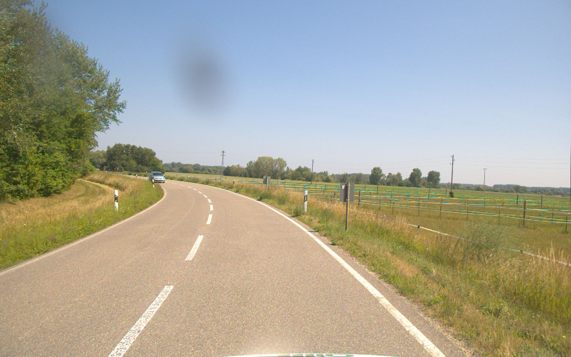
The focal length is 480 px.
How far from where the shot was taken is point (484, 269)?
26.9 ft

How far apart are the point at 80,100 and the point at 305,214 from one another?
38.2m

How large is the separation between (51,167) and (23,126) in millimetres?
12380

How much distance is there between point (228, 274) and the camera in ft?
24.6

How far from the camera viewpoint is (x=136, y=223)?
1576cm

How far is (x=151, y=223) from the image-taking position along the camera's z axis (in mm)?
15757

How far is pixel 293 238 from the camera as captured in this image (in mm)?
11959

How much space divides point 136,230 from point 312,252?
6154 mm

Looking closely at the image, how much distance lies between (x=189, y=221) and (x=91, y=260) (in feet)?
24.4

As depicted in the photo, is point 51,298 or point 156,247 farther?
point 156,247

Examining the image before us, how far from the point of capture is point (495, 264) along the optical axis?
9.28 m

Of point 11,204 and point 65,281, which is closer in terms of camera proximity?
point 65,281

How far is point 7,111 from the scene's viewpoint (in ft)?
79.3

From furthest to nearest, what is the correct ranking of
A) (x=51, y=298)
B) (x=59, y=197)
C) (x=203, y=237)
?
(x=59, y=197) → (x=203, y=237) → (x=51, y=298)

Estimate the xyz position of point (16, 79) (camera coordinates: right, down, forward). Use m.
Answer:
(-15.98, -5.33, 28.02)

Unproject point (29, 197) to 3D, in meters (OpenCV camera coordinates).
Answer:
(-18.39, 1.46, 33.91)

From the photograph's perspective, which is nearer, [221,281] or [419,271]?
[221,281]

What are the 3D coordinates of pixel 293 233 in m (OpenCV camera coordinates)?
(0.08, 1.49, 12.93)

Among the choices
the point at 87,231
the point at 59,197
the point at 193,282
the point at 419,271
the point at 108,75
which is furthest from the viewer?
the point at 108,75

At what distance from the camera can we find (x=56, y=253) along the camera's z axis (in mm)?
9765

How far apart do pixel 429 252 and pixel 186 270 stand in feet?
17.9

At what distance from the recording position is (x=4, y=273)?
7.79m

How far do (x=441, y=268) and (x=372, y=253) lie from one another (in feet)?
5.10
